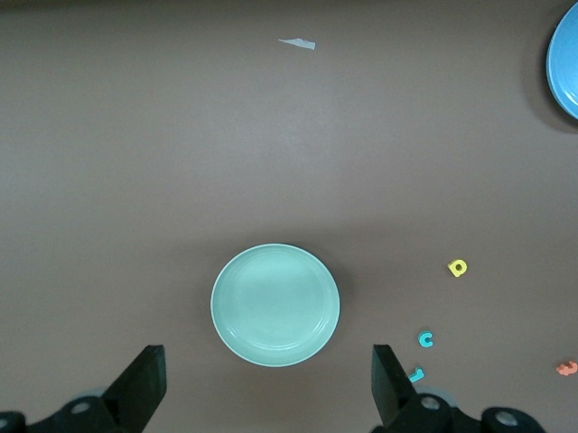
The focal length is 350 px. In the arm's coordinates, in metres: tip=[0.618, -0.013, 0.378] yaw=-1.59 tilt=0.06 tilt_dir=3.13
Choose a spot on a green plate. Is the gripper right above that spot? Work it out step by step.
Green plate: pixel (275, 295)
Where the gripper would land: (285, 222)
Error right in the picture: about -0.018 m
Error up in the picture: about -0.114 m
Picture right, in the arm's axes = (cos(yaw), sin(yaw)) = (cos(-1.59), sin(-1.59)) = (-0.019, -1.000)
Picture up, in the arm's axes = (-sin(yaw), cos(yaw)) = (1.000, -0.019)
Move = error right * picture right + error up * picture up = -0.018 * (-0.019, -1.000) + (-0.114) * (1.000, -0.019) = (-0.114, 0.020) m
Target = tip + move = (0.618, -0.013) + (-0.114, 0.020) = (0.504, 0.007) m
Length of the move = sqrt((-0.114)^2 + 0.020^2) = 0.116 m
Lined up (within 0.02 m)? 0.116 >= 0.02, so no
